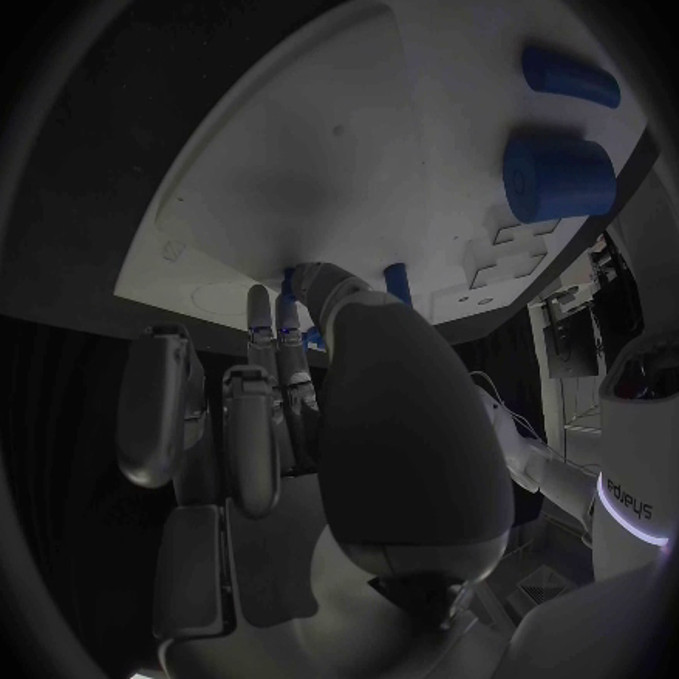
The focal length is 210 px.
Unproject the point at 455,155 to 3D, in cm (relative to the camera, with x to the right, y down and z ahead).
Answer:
(5.5, -7.0, 7.6)

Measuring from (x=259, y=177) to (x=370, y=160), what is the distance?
0.159 feet

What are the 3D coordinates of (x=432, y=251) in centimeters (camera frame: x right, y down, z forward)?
(7.2, -5.5, 15.0)

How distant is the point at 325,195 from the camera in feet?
0.308

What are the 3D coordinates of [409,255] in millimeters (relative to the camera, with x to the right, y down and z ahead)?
(54, -52, 152)

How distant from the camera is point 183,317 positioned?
18.6 centimetres

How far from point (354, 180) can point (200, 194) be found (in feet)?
0.234

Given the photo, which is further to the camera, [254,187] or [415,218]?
[415,218]

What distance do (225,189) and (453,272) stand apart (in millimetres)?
197

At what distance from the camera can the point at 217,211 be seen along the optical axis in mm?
85

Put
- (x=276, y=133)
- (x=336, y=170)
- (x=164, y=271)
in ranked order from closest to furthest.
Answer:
(x=276, y=133) < (x=336, y=170) < (x=164, y=271)

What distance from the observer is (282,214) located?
9.9cm

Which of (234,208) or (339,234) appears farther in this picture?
(339,234)

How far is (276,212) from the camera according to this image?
0.317ft

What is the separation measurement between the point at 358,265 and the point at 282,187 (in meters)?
0.081

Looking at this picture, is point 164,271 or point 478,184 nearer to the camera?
point 478,184

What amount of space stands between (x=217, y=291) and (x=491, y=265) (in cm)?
22.0

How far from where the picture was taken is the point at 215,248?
0.352 ft

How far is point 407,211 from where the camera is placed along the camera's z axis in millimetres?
110

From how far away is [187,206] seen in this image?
76 mm

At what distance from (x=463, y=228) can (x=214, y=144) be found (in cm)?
15.0

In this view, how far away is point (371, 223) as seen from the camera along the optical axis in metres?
0.116

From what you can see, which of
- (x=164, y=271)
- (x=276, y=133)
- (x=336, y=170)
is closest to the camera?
(x=276, y=133)
